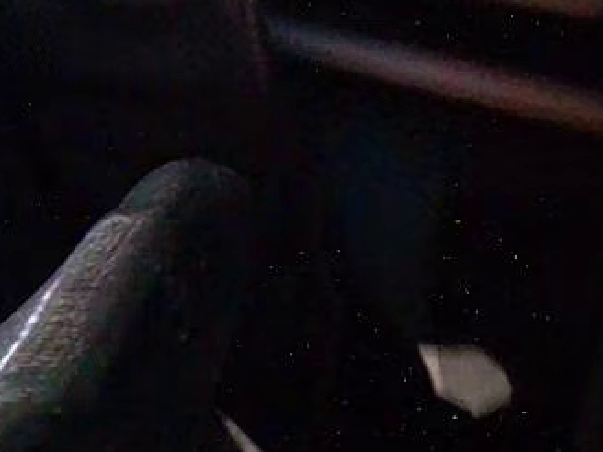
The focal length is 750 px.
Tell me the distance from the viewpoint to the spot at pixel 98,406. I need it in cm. 6.6cm
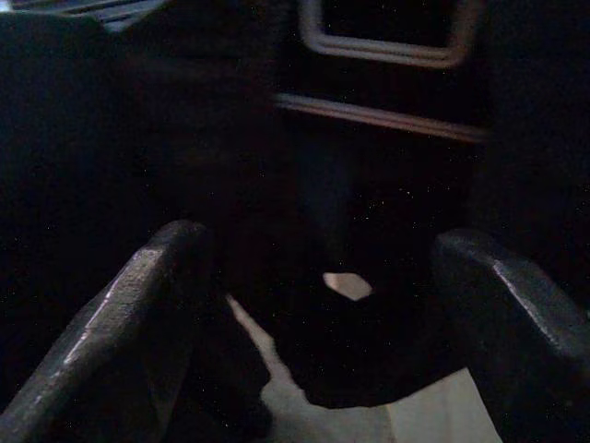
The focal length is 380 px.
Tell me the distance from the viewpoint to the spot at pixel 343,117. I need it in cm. 18.5cm
